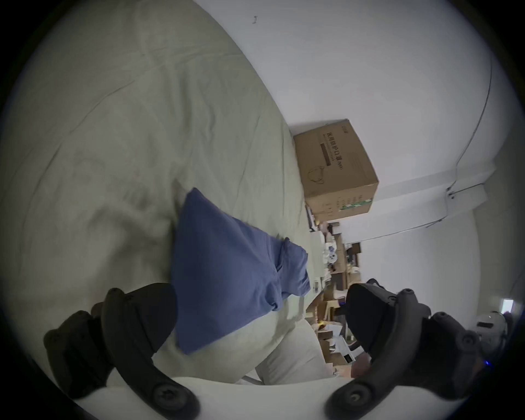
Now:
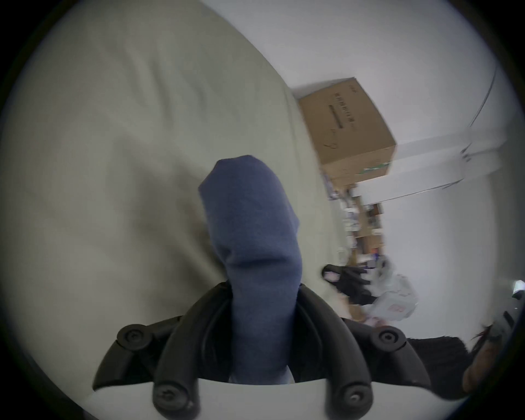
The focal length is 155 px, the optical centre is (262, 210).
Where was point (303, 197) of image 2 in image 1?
[285, 219]
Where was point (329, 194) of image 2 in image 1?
[310, 225]
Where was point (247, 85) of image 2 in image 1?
[251, 112]
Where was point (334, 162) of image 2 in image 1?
[318, 196]
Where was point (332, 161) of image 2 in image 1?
[317, 195]
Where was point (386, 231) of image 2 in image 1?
[363, 271]
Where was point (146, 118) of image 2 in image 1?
[172, 111]
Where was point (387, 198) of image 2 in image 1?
[367, 238]
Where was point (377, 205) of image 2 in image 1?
[356, 244]
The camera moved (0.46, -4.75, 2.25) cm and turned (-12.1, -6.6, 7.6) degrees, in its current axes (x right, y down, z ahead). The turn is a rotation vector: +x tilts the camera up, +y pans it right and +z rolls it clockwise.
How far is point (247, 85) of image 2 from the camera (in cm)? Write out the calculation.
Match in image 1: (251, 112)
Lens distortion: too large to triangulate
Depth ≈ 32.7 cm
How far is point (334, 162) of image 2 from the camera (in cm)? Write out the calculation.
Match in image 1: (318, 196)
Lens distortion: too large to triangulate
Depth ≈ 81.1 cm
